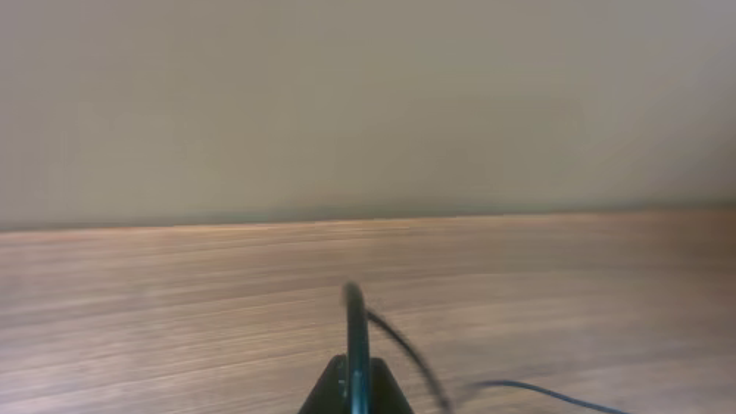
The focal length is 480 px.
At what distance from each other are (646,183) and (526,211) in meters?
0.198

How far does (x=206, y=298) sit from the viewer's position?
1.612 feet

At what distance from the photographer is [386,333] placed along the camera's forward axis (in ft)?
1.653

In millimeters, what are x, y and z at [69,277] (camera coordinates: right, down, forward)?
(-302, 72, 476)

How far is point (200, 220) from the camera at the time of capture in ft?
1.852

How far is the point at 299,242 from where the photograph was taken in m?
0.567

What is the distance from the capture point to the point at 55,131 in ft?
1.445

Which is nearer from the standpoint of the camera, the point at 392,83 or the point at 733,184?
the point at 392,83

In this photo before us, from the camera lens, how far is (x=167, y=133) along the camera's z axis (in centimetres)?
47.1

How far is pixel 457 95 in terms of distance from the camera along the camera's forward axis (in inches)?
20.54

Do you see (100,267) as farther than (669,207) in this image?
No

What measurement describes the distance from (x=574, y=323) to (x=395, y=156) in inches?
11.43

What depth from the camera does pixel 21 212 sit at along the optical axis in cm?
49.7

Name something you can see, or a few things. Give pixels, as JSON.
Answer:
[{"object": "cable", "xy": [418, 358]}]

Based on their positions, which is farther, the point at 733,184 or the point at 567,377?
the point at 733,184

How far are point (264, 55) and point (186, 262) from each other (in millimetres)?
239

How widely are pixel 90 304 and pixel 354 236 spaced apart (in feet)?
0.956

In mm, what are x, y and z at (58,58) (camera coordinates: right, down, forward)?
(-259, -124, 394)
